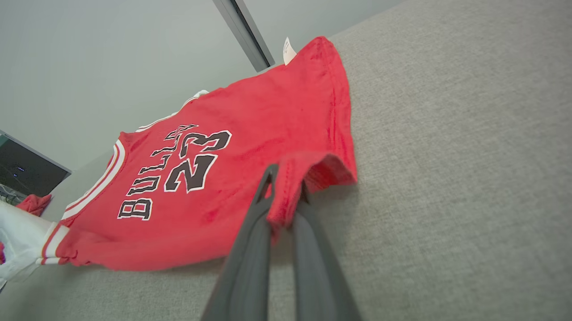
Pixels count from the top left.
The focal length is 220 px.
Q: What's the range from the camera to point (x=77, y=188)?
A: ~425 mm
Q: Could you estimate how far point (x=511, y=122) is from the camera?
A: ~133 mm
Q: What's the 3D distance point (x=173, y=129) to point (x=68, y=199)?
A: ~290 mm
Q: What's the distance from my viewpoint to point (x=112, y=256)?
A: ~193 mm
